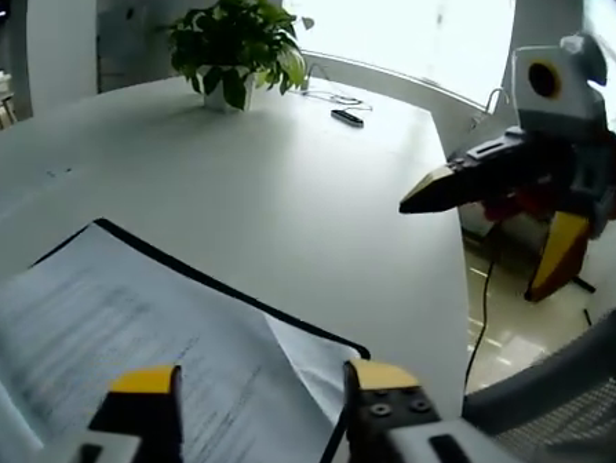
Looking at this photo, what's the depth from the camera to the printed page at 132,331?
about 6.9in
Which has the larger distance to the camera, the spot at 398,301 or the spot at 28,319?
the spot at 398,301
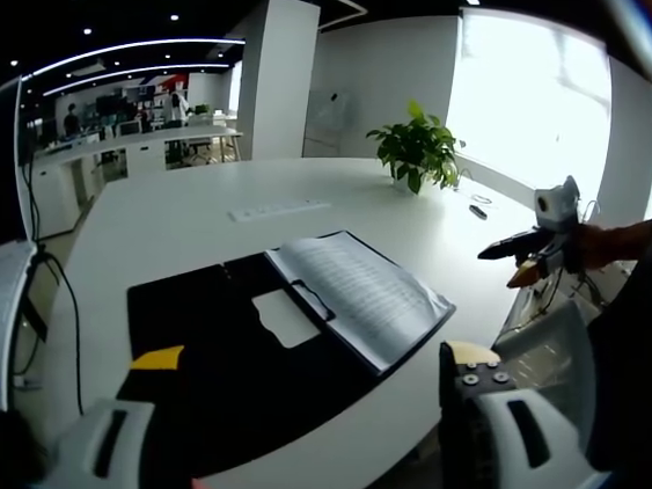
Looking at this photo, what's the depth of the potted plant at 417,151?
about 33.1in
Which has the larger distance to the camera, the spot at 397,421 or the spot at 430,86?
the spot at 430,86
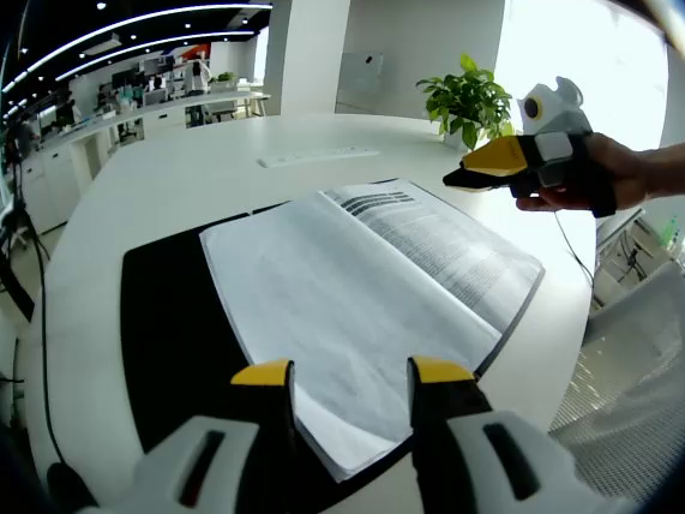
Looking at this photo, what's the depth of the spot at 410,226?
about 12.4in
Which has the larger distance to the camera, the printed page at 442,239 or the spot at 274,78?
the spot at 274,78
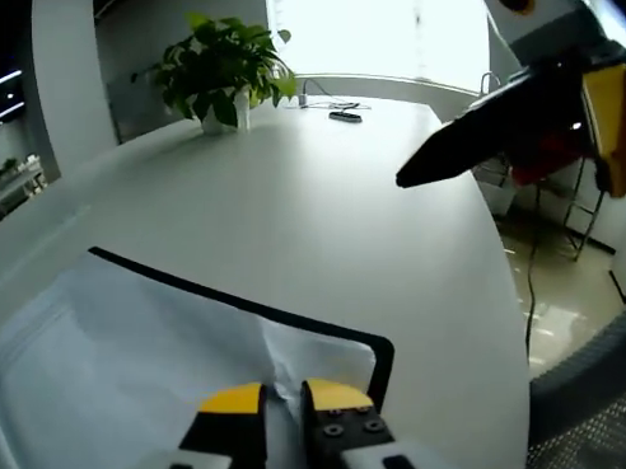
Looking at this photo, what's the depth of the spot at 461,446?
about 3.3in
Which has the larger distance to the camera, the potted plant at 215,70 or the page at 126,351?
the potted plant
